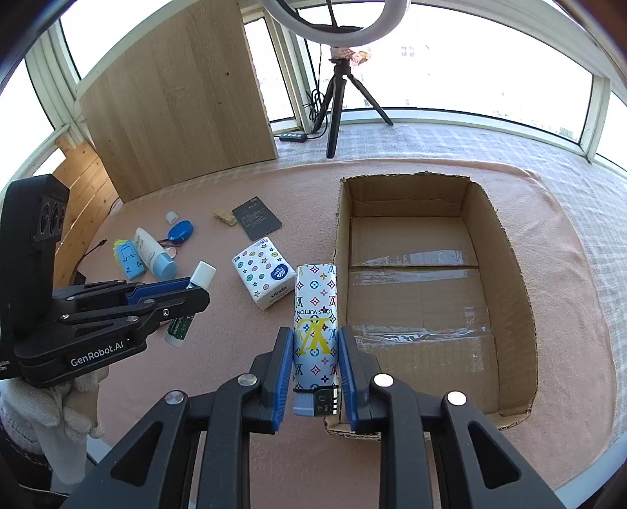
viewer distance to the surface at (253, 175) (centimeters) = 42.9
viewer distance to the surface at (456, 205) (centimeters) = 26.6
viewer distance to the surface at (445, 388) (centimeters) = 17.8
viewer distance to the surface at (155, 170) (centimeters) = 48.5
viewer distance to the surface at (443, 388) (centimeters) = 17.8
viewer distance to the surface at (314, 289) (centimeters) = 12.8
